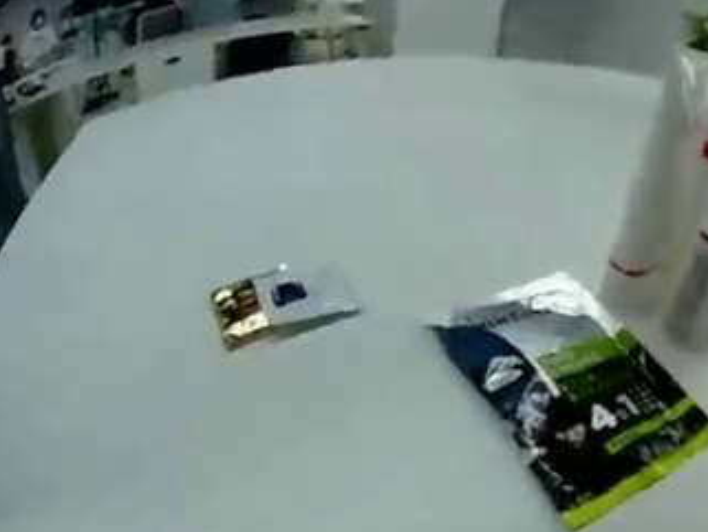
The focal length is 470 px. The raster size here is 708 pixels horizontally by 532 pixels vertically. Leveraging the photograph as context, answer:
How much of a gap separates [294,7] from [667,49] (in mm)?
2672

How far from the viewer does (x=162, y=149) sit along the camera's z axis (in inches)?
24.56

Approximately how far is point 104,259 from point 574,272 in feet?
1.336

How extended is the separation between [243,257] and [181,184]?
19.7cm

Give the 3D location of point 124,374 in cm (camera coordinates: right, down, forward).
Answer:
(-15.3, 5.9, 27.3)

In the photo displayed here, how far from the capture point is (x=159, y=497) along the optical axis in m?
0.200

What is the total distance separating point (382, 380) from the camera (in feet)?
0.823

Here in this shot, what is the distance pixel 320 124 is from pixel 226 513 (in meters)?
0.535

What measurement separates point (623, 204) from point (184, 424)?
0.444 metres

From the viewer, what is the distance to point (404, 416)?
0.753ft

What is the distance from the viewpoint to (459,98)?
0.751 metres

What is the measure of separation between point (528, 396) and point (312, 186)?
30.7cm

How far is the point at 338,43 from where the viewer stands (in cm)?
308.2

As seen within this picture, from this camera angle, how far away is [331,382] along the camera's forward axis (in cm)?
25.3

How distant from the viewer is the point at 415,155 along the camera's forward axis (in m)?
0.518

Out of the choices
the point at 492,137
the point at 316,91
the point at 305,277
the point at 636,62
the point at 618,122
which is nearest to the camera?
the point at 305,277

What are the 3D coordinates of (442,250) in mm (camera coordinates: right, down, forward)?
(67, -12, 354)

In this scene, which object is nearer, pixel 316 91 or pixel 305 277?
pixel 305 277

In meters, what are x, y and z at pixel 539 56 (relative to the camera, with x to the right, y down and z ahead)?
(1.199, -1.581, 2.971)

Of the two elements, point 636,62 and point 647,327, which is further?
point 636,62

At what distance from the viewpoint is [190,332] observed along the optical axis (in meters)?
0.299

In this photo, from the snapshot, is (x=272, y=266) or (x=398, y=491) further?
(x=272, y=266)

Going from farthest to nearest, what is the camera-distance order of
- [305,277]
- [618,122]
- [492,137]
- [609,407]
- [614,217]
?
[618,122], [492,137], [614,217], [305,277], [609,407]
